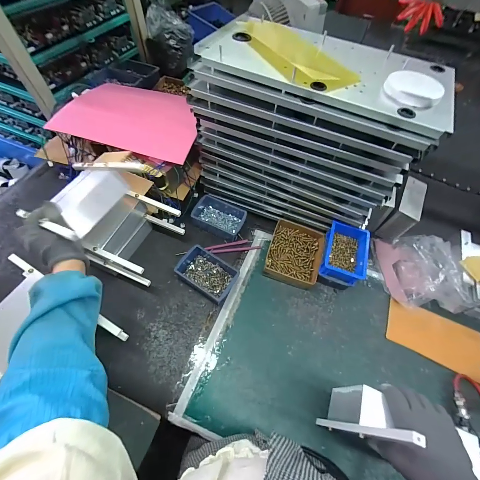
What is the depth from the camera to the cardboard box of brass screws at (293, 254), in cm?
66.6
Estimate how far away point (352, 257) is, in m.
0.580
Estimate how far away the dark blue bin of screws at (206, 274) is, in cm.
61.2
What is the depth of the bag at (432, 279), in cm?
63.7
